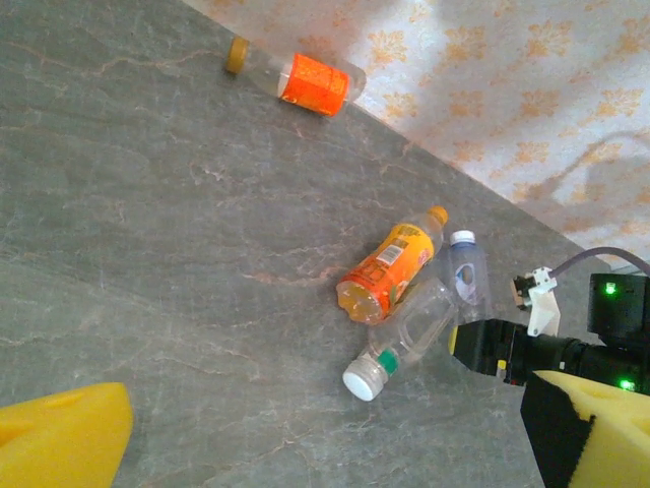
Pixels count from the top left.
range to the bottle at 369,292 from gripper tips ... 32.8 centimetres
range to the white cap at 364,376 from gripper tips ... 32.7 centimetres
